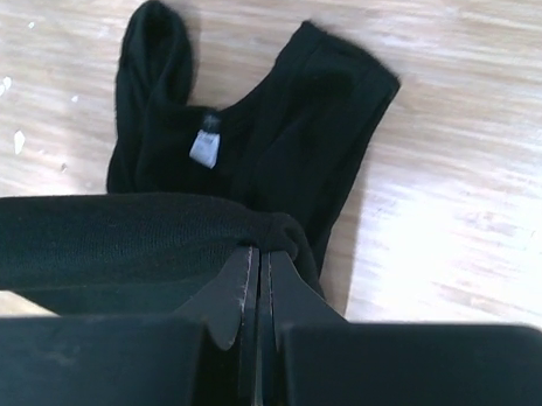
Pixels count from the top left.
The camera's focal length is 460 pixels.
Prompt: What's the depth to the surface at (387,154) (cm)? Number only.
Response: 25

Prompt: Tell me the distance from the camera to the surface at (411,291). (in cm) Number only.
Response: 26

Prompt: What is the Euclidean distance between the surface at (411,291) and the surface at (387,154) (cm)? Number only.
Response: 8

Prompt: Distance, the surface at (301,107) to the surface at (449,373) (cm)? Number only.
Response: 23

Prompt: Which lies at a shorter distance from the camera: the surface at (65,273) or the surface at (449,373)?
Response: surface at (449,373)

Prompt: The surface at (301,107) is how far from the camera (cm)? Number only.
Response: 25

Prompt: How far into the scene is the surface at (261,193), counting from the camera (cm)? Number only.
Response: 27

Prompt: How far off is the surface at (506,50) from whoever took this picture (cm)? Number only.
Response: 21

